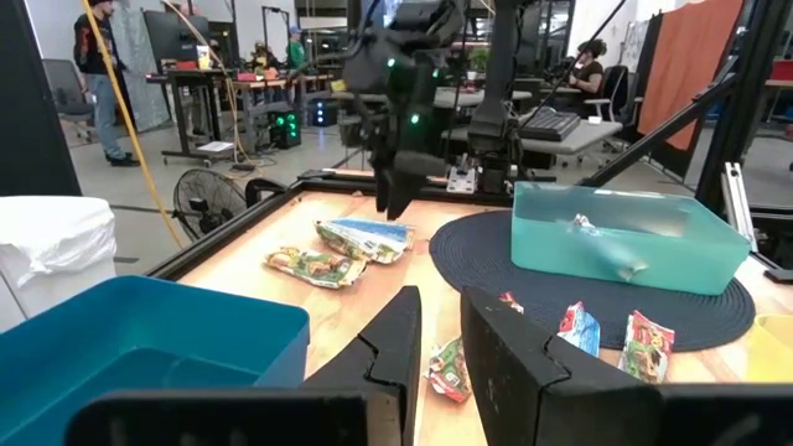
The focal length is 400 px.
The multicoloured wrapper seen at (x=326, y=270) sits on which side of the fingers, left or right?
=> Left.
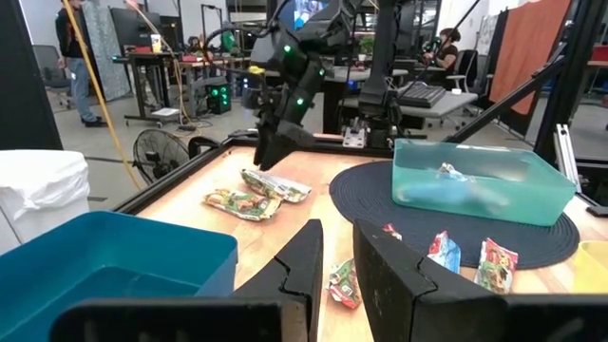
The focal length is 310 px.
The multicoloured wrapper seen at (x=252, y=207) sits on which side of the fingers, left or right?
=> Left.
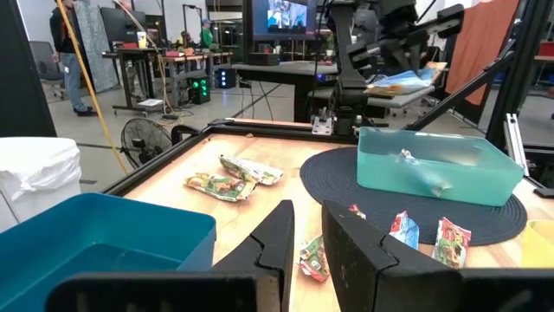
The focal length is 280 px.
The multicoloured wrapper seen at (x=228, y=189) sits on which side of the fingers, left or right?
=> Left.
